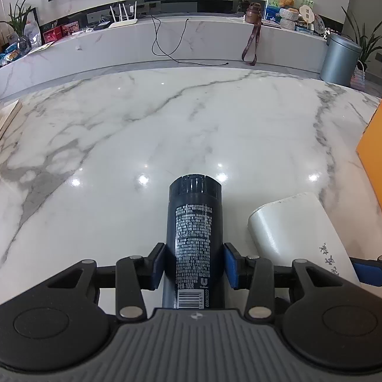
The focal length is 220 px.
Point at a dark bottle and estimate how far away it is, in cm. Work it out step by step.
Pixel: (194, 231)
Opposite edges: (166, 241), (222, 241)
Size in pixels = 222 - 166 = 56 px
Physical size ≈ 3.5 cm
Depth = focal length * physical size / size in pixels = 220 * 3.5 / 56 = 13.8 cm
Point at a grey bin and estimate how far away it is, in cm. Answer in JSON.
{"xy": [339, 59], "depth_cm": 104.4}
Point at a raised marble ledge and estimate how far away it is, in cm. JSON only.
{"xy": [195, 38], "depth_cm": 118.0}
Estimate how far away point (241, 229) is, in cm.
17.7
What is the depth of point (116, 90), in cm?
31.1
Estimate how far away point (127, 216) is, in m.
0.183
